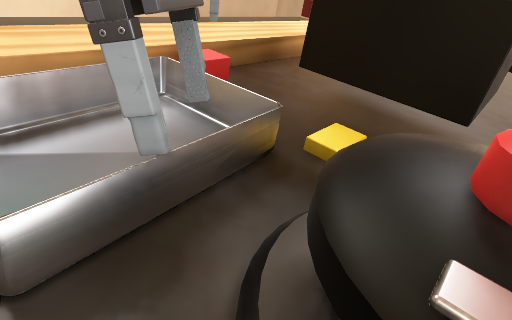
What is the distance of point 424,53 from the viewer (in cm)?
34.4

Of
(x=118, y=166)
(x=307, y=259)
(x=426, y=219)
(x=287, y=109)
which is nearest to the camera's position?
(x=426, y=219)

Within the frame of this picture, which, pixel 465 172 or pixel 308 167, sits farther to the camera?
pixel 308 167

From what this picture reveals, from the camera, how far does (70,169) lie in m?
0.271

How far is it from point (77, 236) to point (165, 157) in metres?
0.070

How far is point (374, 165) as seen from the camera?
153 millimetres

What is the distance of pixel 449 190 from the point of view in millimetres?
135

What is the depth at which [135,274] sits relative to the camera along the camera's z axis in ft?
0.654

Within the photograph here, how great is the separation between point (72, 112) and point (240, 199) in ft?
0.707

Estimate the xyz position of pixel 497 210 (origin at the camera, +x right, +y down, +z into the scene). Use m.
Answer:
(0.091, 0.019, 0.122)

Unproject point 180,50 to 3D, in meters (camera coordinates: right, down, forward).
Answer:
(-0.070, -0.102, 0.302)

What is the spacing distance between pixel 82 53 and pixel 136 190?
0.279 metres

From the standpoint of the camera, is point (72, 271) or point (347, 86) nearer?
point (72, 271)

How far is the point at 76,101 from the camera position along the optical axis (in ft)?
1.141

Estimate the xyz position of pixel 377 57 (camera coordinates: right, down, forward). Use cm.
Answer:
(14.2, -11.9, 37.7)

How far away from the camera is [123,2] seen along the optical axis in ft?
0.562

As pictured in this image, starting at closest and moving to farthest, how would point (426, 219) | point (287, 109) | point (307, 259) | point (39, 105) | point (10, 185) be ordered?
1. point (426, 219)
2. point (307, 259)
3. point (10, 185)
4. point (39, 105)
5. point (287, 109)

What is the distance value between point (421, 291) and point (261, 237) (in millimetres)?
155

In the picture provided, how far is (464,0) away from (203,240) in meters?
0.326

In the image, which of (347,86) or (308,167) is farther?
(347,86)

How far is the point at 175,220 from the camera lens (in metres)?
0.244

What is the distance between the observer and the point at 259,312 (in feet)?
0.529

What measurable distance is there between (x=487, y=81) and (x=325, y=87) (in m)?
0.298
